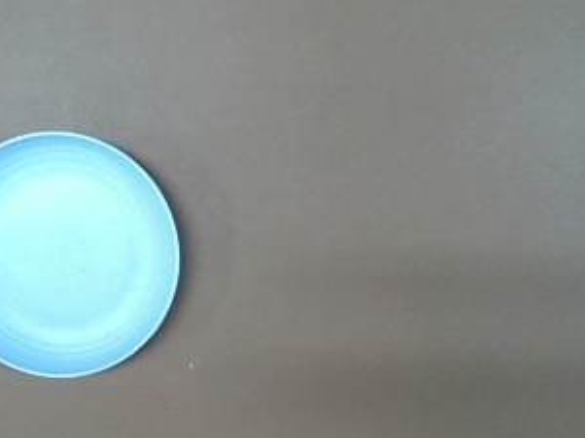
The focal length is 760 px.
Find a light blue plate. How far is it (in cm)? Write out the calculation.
Location: (57, 246)
Edges: (56, 133), (56, 376)
Apparent size = 376 - 133 = 243 px
Actual size ≈ 19.8 cm
Distance = focal length · actual size / apparent size = 760 · 19.8 / 243 = 61.9 cm
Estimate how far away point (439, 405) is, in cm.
63.7
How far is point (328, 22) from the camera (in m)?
0.598
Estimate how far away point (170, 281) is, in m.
0.610
